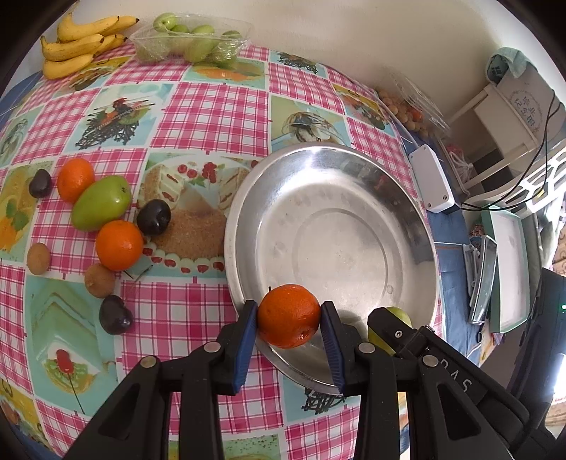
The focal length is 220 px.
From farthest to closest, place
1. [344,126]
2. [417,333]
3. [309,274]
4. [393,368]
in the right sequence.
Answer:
[344,126] → [309,274] → [417,333] → [393,368]

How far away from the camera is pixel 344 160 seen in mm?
216

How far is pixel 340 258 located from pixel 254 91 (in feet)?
0.791

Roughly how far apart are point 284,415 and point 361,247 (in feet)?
0.594

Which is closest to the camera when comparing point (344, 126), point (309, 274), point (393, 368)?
point (393, 368)

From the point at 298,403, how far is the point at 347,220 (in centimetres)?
18.6

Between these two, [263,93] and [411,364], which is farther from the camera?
[263,93]

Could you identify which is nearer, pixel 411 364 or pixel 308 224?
pixel 411 364

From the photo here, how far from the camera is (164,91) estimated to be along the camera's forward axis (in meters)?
0.186

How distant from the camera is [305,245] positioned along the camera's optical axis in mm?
197

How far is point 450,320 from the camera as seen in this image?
258 millimetres

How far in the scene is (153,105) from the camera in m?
0.177

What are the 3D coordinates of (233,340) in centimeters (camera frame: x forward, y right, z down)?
(8.3, -2.2, 3.8)

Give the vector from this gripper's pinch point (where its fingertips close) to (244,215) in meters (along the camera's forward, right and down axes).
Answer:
(0.023, -0.030, -0.059)

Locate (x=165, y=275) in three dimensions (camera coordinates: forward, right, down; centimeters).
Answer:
(14.6, -9.2, 2.0)

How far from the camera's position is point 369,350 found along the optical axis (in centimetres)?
7.3

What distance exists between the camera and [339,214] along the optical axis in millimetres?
222

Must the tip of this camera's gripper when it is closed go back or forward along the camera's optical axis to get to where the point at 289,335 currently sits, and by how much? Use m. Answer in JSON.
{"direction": "back", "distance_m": 0.023}

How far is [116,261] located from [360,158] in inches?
9.67

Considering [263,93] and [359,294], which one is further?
[263,93]

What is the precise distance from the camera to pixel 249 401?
0.139 meters

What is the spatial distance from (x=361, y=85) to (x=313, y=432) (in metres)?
0.578

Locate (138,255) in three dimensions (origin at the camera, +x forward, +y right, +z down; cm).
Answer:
(12.5, -10.3, 0.4)

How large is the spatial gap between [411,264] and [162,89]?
38.4 centimetres

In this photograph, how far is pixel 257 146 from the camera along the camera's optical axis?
0.210 meters

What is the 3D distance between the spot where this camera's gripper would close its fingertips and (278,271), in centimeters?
5.3

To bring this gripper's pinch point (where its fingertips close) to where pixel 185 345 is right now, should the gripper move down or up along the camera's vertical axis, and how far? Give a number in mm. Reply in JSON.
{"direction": "down", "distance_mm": 36}
